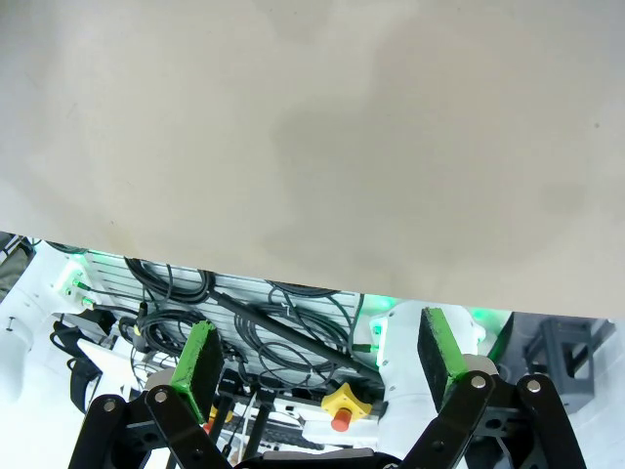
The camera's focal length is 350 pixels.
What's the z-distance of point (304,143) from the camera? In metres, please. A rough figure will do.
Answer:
About 0.22m
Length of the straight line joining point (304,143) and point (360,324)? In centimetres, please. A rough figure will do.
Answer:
About 41cm
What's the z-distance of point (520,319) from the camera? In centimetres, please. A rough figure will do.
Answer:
About 160cm
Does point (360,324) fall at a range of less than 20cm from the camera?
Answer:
No
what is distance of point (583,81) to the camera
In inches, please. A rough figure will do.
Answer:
About 6in
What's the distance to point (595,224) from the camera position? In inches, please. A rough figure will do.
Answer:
About 8in
